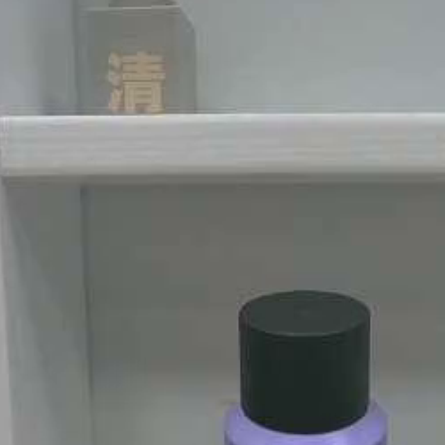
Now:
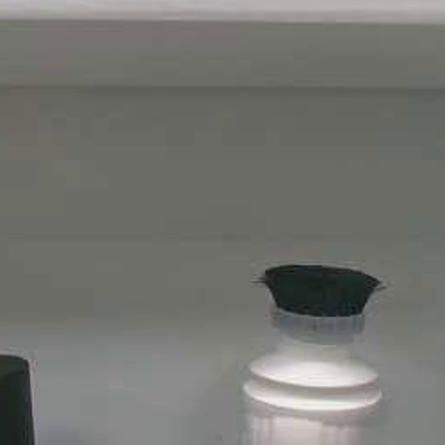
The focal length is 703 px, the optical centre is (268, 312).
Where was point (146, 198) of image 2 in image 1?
[363, 274]
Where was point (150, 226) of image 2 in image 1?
[365, 297]
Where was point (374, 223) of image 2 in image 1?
out of view
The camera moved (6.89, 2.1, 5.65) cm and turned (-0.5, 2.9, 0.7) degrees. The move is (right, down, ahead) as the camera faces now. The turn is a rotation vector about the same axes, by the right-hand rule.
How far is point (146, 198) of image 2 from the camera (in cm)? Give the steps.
Same point in image 1: (363, 274)
Lens distortion: small
Without the rotation = (363, 274) rotated by (0.5, -2.9, -0.7) degrees = (327, 267)
Shift in x = 327 - 146 = 181 px
Pixels from centre = 327 - 268 = 59 px
Depth = (focal length · move right - pixels from centre · move ahead) / shift = (703 · 6.89 - 59 · 5.65) / 181 = (4843.67 - 333.35) / 181 = 4510.32 / 181 = 24.9 cm
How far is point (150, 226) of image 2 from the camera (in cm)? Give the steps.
Same point in image 1: (365, 297)
Lens distortion: small
Without the rotation = (365, 297) rotated by (0.5, -2.9, -0.7) degrees = (329, 290)
Shift in x = 329 - 150 = 179 px
Pixels from centre = 329 - 268 = 61 px
Depth = (focal length · move right - pixels from centre · move ahead) / shift = (703 · 6.89 - 61 · 5.65) / 179 = (4843.67 - 344.65) / 179 = 4499.02 / 179 = 25.1 cm
